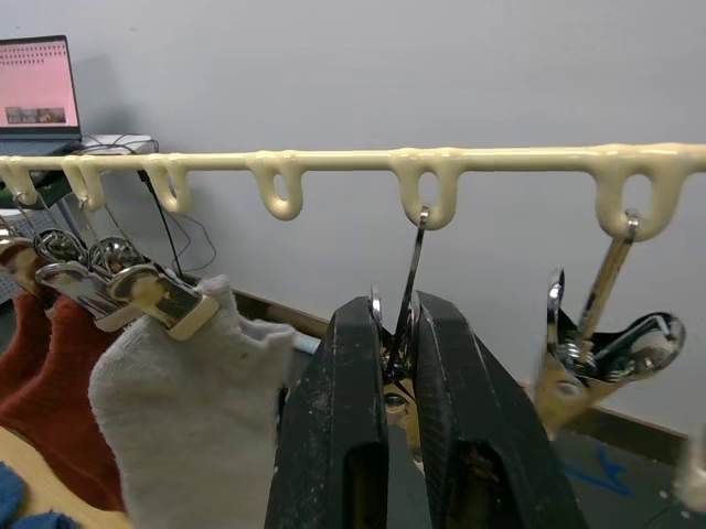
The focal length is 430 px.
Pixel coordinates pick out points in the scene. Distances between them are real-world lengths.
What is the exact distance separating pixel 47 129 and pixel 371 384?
1182 mm

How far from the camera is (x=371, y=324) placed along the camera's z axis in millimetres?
82

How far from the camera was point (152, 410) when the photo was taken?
15.9cm

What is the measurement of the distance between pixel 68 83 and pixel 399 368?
1135 millimetres

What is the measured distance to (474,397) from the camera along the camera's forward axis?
0.215 ft

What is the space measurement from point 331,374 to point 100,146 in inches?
41.30

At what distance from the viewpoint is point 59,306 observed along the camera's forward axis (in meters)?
0.155

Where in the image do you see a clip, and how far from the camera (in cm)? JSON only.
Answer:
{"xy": [399, 332], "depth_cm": 9.7}

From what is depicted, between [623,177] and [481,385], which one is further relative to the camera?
[623,177]

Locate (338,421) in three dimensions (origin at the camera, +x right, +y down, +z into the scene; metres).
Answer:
(-0.002, 0.023, 0.061)

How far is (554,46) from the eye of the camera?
2.160 ft

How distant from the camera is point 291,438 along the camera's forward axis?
62 millimetres

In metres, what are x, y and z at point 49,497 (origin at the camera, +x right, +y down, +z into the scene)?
(-0.210, 0.163, 0.294)

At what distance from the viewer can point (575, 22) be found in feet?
2.076

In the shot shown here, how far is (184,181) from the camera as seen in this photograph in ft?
0.453

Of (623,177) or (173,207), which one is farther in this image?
(173,207)

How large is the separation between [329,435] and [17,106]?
1.247 m
